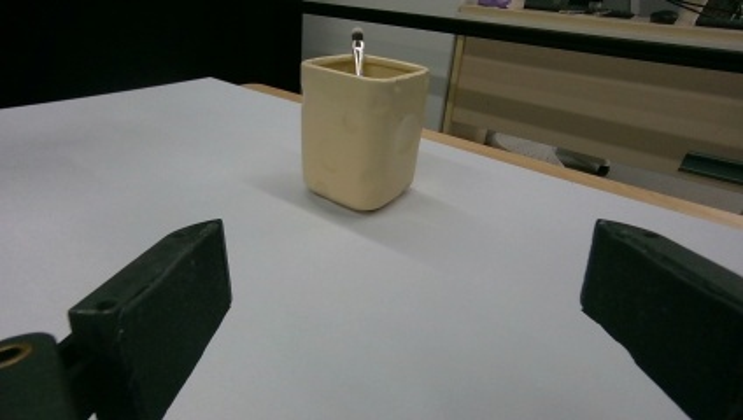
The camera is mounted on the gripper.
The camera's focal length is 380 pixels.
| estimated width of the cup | 9 cm |
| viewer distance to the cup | 27 cm |
